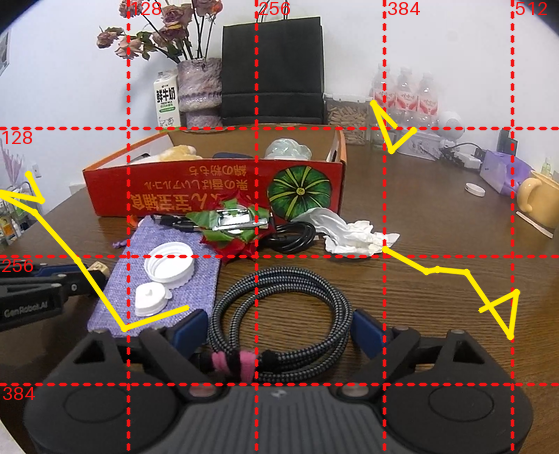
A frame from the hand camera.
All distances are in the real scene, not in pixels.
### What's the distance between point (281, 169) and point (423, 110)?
The distance of point (281, 169) from point (423, 110) is about 558 mm.

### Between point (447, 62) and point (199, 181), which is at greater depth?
Measured from the camera, the farther of point (447, 62) and point (199, 181) is point (447, 62).

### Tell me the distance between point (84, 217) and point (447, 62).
The straight-line distance between point (84, 217) and point (447, 62) is 894 mm.

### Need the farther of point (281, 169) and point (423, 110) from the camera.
Of the two, point (281, 169) and point (423, 110), the farther is point (423, 110).

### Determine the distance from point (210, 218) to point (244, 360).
The straight-line distance between point (210, 218) and point (244, 360) is 132 mm.

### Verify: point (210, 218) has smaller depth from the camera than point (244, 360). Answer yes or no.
no

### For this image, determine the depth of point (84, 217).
Point (84, 217) appears at a camera distance of 310 mm.

